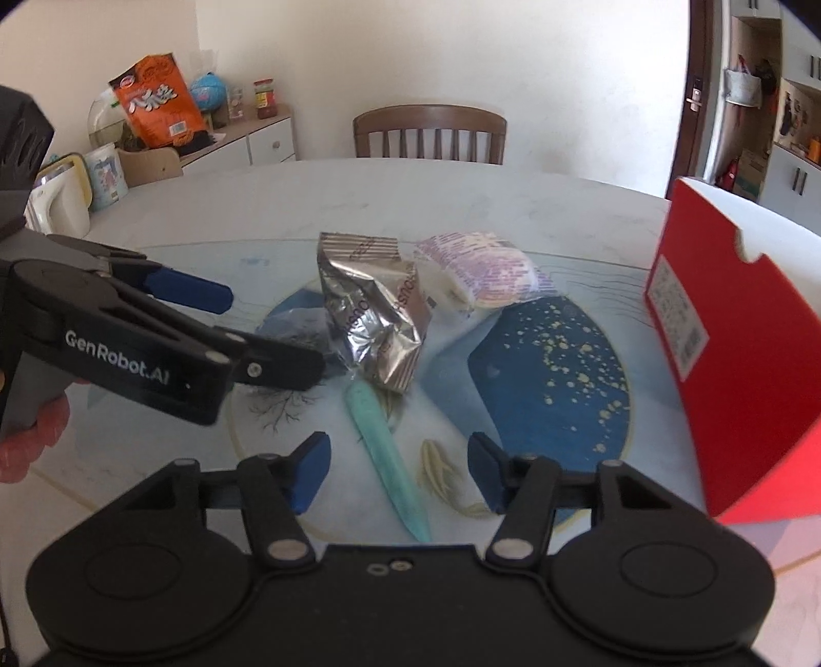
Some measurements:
What distance separates the pale printed pouch from the camera? Answer in a sentence.
The distance from the camera to the pale printed pouch comes out to 23.0 cm.
open gripper how much for the crumpled silver foil wrapper? Answer in a sentence.
The crumpled silver foil wrapper is approximately 5.6 cm in width.
depth from camera for the mint-green stick
Answer in a sentence.
The photo places the mint-green stick at a depth of 17.4 cm.
between the counter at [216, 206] and the crumpled silver foil wrapper which is further from camera
Answer in a sentence.
Between the counter and the crumpled silver foil wrapper, the one lying at greater depth is the counter.
How long is the crumpled silver foil wrapper please? Answer in a sentence.
The estimate for the length of the crumpled silver foil wrapper is 9.4 cm.
